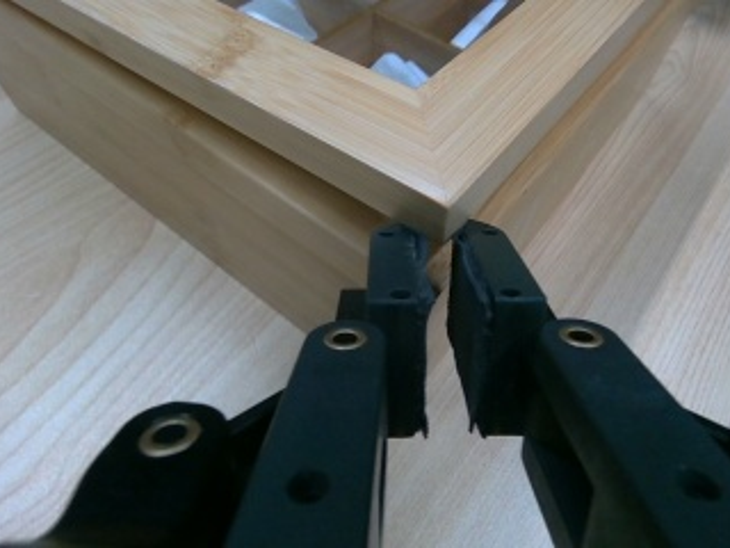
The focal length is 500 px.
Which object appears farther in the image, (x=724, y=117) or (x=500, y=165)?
(x=724, y=117)

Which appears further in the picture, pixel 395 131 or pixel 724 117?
pixel 724 117

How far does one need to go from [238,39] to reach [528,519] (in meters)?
0.15

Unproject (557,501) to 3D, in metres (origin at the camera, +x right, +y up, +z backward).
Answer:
(0.028, -0.033, -0.069)

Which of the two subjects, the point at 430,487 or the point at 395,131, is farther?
the point at 430,487

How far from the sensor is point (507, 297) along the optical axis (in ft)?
0.26

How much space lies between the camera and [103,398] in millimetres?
167

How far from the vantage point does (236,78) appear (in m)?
0.10

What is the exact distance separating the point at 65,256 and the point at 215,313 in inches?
2.58

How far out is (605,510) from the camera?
0.05 meters

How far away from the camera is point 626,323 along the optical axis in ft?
0.61

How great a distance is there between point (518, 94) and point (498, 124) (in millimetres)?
13

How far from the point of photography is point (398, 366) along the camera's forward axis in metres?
0.08

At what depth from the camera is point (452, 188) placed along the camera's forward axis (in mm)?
92

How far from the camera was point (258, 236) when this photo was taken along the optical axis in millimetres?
148

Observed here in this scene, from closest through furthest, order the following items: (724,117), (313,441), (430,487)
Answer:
(313,441)
(430,487)
(724,117)

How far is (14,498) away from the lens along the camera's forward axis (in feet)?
0.49

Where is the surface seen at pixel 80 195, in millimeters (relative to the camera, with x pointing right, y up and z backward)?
(-119, 33, -214)

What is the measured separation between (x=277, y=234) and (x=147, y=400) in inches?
3.10

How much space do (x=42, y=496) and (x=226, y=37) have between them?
141mm

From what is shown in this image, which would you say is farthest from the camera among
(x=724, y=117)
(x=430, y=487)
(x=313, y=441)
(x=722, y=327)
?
(x=724, y=117)

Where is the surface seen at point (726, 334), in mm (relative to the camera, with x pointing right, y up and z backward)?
(143, -24, -185)

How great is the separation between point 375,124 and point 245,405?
0.11m
